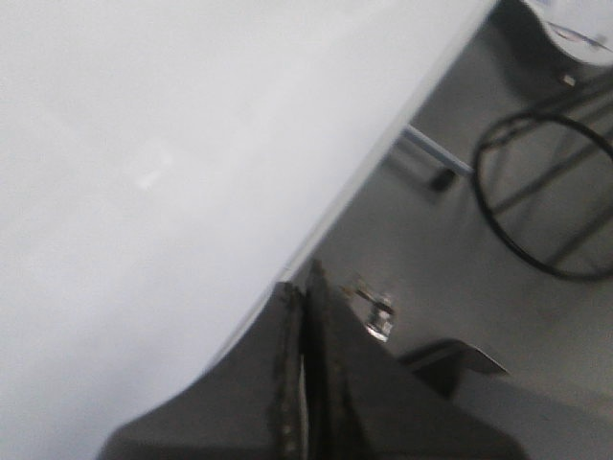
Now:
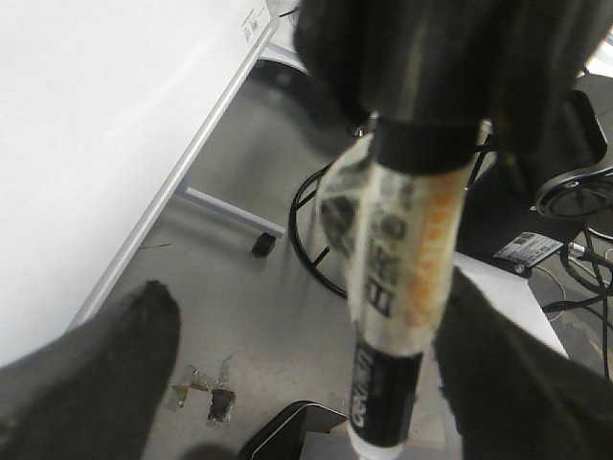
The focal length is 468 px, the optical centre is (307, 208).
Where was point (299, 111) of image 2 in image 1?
[505, 46]
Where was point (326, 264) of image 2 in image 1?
[504, 217]
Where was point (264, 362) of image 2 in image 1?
[426, 292]
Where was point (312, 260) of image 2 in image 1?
[490, 207]
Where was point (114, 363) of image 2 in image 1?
on the gripper
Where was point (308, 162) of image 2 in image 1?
[502, 101]
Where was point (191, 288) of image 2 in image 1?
[367, 208]
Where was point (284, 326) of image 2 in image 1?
[451, 264]
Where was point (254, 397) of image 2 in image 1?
[411, 320]
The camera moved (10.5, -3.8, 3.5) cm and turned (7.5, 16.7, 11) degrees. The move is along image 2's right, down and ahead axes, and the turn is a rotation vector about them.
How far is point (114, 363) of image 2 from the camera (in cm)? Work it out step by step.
In image 1: it moves with the camera, so can't triangulate
Depth by eye ≈ 8.8 cm
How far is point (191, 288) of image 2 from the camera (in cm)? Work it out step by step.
In image 1: (367, 208)
Lens distortion: small
Without the rotation = (367, 208) rotated by (-7.5, -16.7, -11) degrees = (235, 271)
Parallax in x = 235 - 191 = 44 px
Pixels from centre = 235 - 307 = -72 px
Depth = (focal length * move right - pixels from centre * move ahead) / parallax = (468 * 10.5 - (-72) * 3.5) / 44 = (4914 - (-252)) / 44 = 5166 / 44 = 117.4 cm
